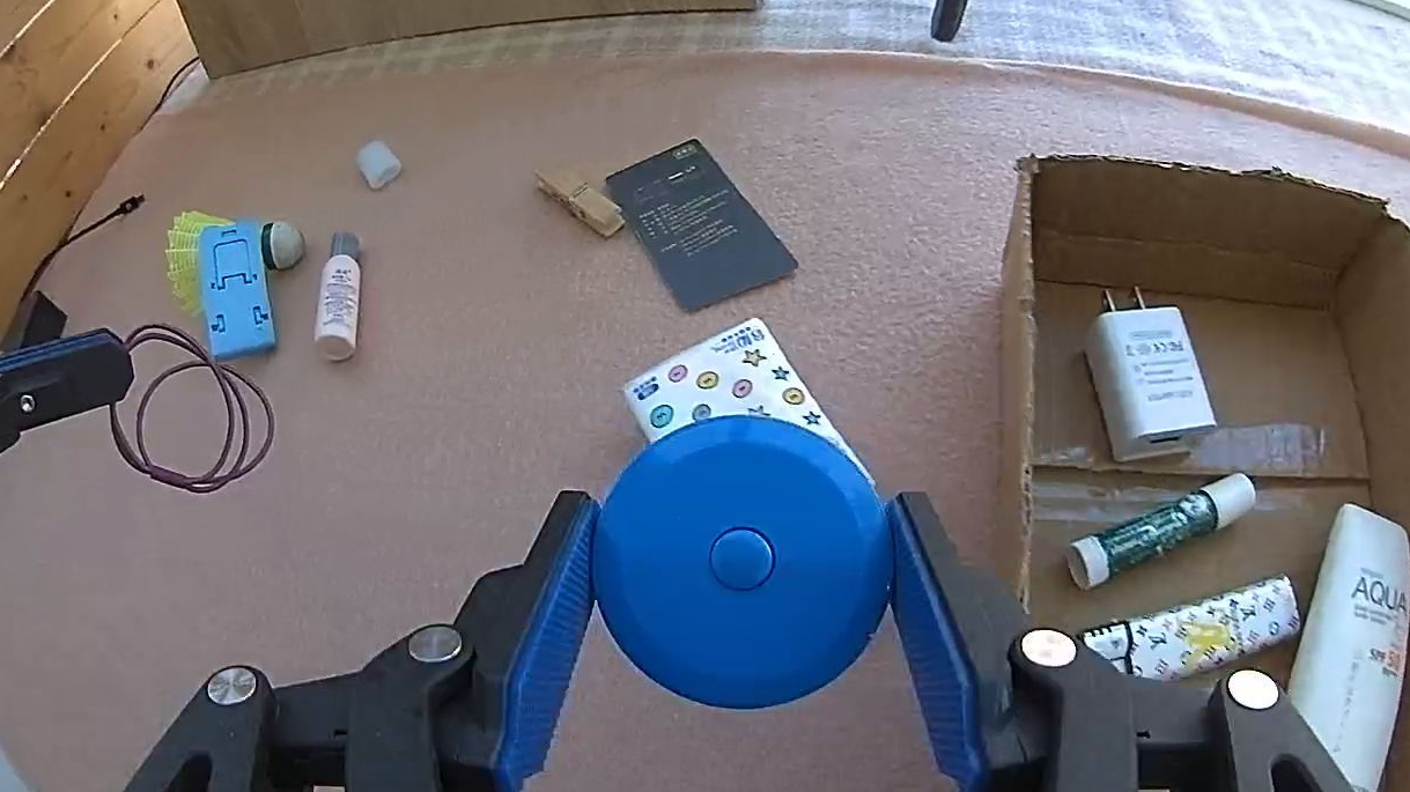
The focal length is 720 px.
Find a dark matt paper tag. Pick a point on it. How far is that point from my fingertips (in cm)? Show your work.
Where the fingertips would meet: pixel (745, 521), depth ≈ 12.9 cm
Dark matt paper tag: pixel (700, 229), depth ≈ 30.9 cm
Ahead = object depth - fingertip depth = 30.9 - 12.9 = 18.0 cm
Right of the fingertips ≈ -1.8 cm
Down from the fingertips ≈ -7.8 cm
Straight-line distance = √(ahead² + right² + down²) = √(18.0² + (-1.8)² + (-7.8)²) = 19.7 cm
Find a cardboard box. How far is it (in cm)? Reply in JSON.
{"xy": [1311, 302], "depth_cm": 23.0}
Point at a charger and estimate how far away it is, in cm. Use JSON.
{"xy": [1143, 364], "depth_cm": 20.8}
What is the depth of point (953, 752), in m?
0.068
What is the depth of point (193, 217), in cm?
31.9
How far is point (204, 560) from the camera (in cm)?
25.2
